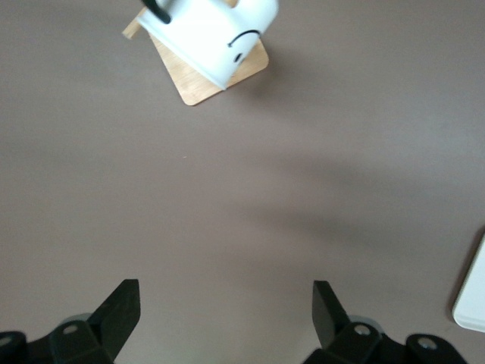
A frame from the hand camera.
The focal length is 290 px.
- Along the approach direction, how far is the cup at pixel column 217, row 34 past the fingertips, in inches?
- 3.1 in
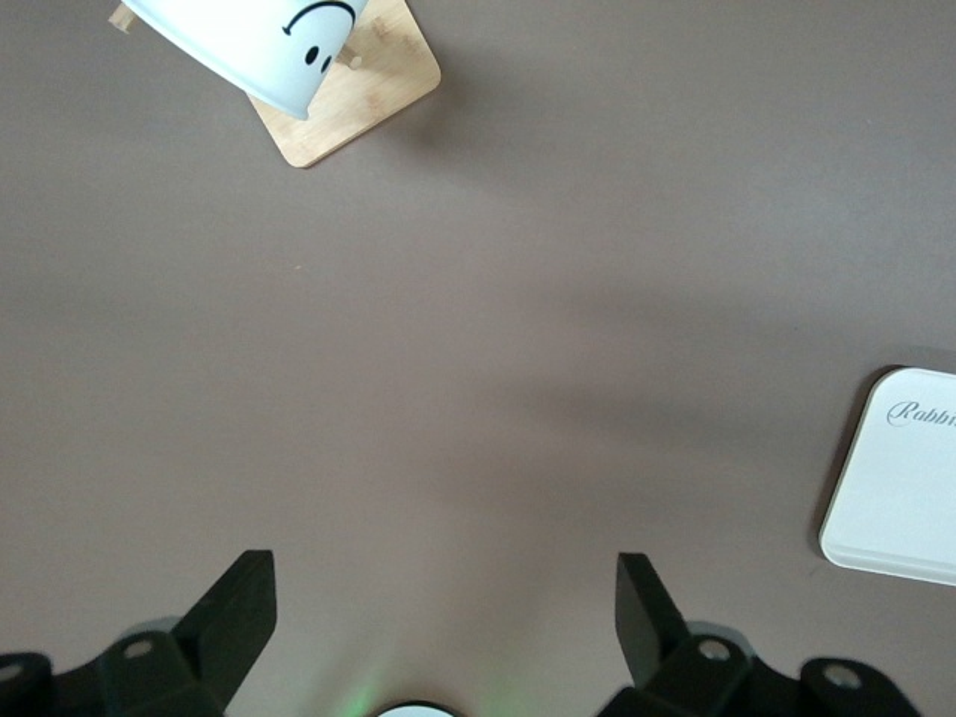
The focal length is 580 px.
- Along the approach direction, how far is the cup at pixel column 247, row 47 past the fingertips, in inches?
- 4.1 in
